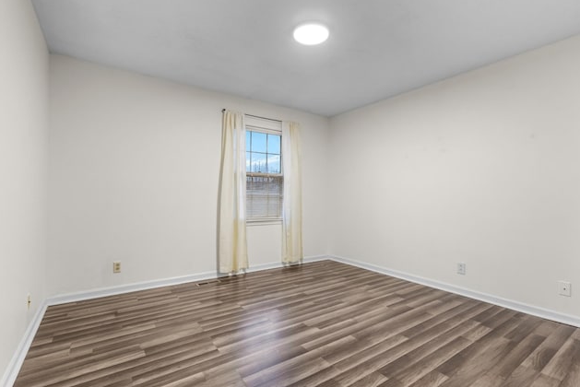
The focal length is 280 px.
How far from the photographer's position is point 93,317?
8.58 ft

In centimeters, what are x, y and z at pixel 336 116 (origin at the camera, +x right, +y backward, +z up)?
(84, -517, 140)

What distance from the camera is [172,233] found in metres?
3.62

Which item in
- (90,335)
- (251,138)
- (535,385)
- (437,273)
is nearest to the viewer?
(535,385)

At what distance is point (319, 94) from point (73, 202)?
333cm

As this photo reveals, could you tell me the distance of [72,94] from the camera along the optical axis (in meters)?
3.05

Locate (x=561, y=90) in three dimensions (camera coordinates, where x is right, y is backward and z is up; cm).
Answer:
(253, -264, 96)

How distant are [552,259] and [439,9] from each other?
249cm

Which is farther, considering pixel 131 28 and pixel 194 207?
pixel 194 207

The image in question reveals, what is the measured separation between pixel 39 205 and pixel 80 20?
1.65 m

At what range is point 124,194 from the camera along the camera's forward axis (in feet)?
10.9

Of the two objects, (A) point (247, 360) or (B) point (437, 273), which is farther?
(B) point (437, 273)

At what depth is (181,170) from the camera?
3707 mm

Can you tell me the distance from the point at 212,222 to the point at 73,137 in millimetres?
1832

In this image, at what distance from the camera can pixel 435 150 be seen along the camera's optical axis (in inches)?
143

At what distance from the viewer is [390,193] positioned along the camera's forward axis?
420cm

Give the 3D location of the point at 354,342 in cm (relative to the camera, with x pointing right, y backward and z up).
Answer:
(50, -219, -115)

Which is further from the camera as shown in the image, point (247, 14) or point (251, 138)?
point (251, 138)

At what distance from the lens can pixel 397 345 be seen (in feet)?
7.04

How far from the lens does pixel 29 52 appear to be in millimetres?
2139

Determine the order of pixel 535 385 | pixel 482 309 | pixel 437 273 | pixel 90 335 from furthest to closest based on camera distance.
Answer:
pixel 437 273, pixel 482 309, pixel 90 335, pixel 535 385

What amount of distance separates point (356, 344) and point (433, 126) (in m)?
2.84

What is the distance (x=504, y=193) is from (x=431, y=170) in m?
0.88
